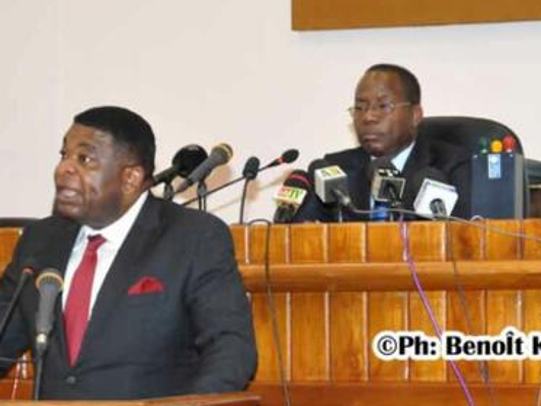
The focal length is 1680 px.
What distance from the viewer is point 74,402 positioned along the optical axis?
3081mm

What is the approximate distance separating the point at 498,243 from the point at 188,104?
357 cm

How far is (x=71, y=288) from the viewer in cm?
415

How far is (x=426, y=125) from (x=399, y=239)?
154 cm

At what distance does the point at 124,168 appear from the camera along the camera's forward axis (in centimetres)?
424

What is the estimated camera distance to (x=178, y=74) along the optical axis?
7588 millimetres

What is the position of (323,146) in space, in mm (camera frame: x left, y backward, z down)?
(-231, -7338, -247)

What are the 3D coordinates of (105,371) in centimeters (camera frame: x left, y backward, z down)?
(39, -395, 39)

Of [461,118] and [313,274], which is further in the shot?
[461,118]

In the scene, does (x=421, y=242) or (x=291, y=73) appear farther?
(x=291, y=73)

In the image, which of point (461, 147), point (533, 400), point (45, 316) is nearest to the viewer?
point (45, 316)

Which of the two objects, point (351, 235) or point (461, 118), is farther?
point (461, 118)

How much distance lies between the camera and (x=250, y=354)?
3.91 metres

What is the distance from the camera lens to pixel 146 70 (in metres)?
7.64

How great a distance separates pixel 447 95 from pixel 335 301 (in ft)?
9.88

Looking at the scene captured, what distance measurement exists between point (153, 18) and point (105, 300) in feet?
12.5

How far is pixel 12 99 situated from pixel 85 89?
349 millimetres

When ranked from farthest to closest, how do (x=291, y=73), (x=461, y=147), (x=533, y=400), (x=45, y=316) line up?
(x=291, y=73)
(x=461, y=147)
(x=533, y=400)
(x=45, y=316)

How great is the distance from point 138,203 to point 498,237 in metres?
0.90

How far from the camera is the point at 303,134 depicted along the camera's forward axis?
7.36 metres

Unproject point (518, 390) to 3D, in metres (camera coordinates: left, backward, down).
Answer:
(-0.61, -4.09, 0.46)

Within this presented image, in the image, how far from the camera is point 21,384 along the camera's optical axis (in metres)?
4.56

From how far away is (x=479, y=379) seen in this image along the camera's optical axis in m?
4.15
